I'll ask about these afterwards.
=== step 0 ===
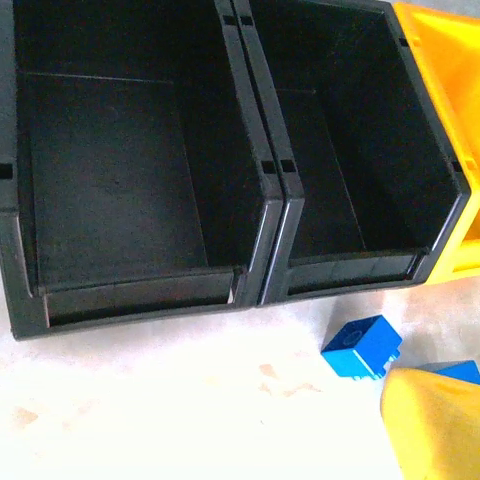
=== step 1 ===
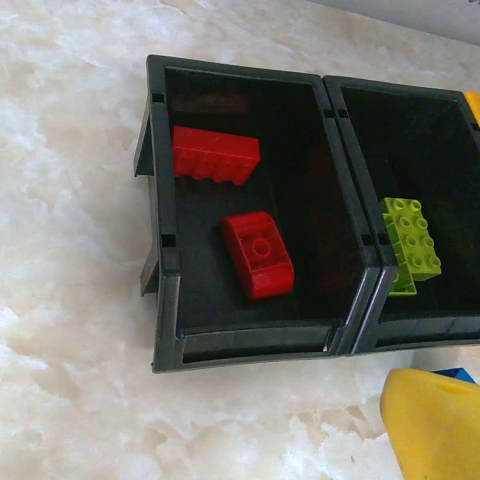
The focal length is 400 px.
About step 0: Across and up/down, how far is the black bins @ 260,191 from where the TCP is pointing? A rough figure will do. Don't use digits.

right three centimetres, up one centimetre

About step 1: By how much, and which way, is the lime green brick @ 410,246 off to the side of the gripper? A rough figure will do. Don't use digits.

right seventeen centimetres

